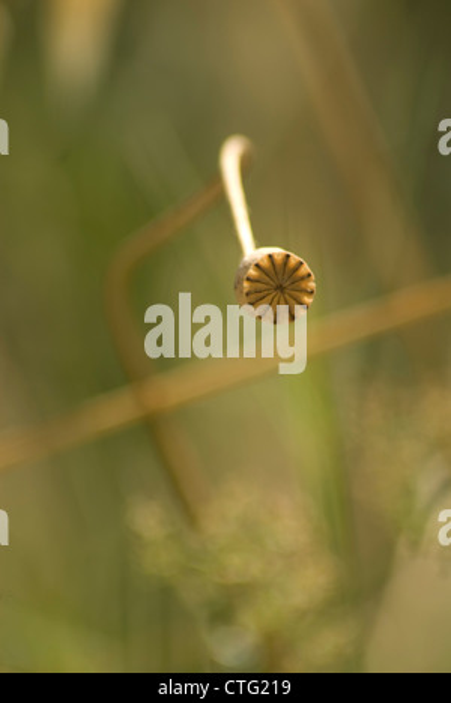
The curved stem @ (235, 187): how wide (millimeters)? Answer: 2
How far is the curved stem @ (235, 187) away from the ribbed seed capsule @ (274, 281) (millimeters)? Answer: 17
